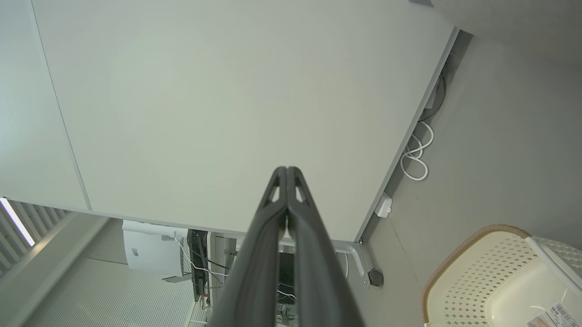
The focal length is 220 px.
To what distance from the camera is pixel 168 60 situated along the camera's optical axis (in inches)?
24.43

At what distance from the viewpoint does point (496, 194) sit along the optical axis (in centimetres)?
49.1

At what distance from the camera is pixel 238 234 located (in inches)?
38.42

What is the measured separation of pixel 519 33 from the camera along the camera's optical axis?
0.792ft

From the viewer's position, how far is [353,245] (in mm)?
1019

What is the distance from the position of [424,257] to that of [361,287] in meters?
0.47

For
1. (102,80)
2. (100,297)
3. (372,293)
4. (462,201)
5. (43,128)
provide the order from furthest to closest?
(100,297)
(372,293)
(43,128)
(102,80)
(462,201)

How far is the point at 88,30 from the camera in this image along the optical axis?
22.47 inches

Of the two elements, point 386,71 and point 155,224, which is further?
point 155,224

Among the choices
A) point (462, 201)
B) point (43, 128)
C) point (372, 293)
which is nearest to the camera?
point (462, 201)

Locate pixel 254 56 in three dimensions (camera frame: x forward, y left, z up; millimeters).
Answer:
(622, 97, 297)

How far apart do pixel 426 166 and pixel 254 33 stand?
2.231ft

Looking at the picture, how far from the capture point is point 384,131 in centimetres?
74.4

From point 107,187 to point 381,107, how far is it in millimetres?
1060

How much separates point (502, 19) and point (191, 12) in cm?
63.6

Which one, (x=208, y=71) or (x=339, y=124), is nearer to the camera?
(x=208, y=71)

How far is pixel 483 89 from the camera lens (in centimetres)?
56.3

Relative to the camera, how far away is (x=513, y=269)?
1.305 ft

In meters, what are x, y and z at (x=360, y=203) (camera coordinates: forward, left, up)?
(0.912, -0.293, -0.174)

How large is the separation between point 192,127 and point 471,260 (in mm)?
798

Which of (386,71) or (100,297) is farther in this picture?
(100,297)

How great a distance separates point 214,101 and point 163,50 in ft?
0.62

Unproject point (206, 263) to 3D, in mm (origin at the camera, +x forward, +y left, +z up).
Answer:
(1132, 428, -527)
